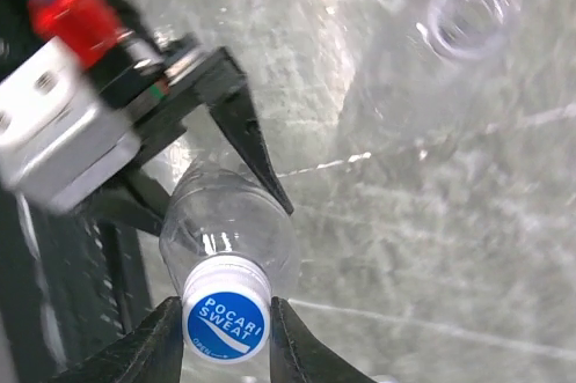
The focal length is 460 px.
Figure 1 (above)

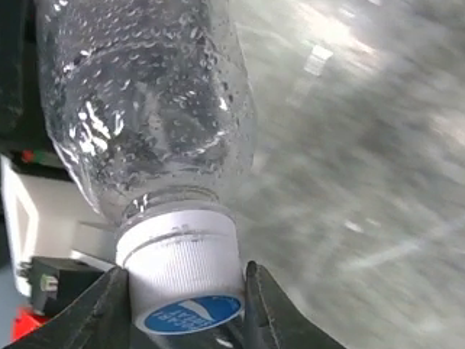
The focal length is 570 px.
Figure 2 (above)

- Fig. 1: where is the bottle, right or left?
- right
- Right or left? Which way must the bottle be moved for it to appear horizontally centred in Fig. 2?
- right
